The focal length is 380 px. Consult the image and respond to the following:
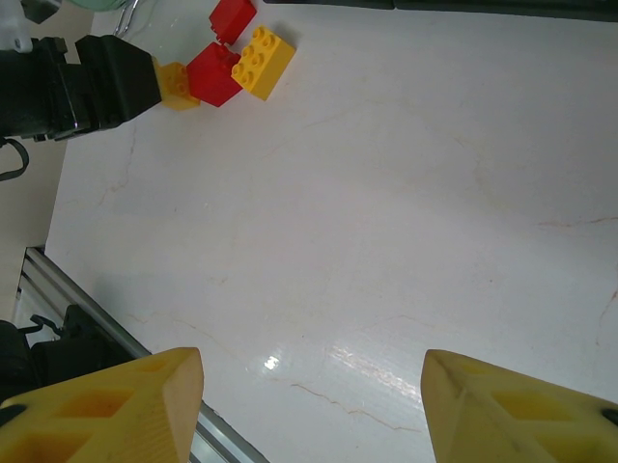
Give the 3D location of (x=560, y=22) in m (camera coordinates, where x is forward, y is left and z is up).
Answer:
(0.192, -0.129, 0.107)

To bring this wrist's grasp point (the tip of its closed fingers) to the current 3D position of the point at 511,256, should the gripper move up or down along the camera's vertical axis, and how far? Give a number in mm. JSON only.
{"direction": "up", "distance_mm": 21}

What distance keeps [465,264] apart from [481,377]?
144 mm

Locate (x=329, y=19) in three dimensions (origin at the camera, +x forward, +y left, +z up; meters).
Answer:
(0.283, -0.017, 0.159)

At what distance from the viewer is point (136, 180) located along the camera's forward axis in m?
0.433

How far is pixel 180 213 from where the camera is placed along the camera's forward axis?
376mm

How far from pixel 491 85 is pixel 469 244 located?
3.52 inches

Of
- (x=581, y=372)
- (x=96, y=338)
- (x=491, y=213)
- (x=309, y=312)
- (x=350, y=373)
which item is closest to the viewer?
(x=581, y=372)

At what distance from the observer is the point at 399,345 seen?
0.228 m

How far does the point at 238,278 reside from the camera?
1.040 feet

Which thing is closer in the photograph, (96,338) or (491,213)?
(491,213)

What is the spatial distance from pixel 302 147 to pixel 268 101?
5.9 centimetres

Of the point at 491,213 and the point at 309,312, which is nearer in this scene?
the point at 491,213

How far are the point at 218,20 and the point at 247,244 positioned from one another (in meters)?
0.206

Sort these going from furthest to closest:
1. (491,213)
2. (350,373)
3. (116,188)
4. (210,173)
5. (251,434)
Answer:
(116,188), (210,173), (251,434), (350,373), (491,213)

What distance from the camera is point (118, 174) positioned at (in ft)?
1.515

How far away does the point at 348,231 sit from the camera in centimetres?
25.7

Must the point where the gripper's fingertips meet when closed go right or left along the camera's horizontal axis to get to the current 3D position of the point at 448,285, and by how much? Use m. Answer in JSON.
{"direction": "right", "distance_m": 0.079}

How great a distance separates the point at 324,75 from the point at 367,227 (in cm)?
12.1

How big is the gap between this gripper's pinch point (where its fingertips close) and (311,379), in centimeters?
18.4

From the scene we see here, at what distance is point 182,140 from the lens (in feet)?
1.263

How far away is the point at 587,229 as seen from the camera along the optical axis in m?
0.177

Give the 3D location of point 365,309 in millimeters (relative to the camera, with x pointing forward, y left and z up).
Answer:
(244, -37, -50)

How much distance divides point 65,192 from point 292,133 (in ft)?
1.434

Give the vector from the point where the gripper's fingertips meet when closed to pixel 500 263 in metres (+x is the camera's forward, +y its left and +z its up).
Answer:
(0.105, -0.100, 0.017)

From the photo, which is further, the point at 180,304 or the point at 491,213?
the point at 180,304

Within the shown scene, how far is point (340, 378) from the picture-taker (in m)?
0.251
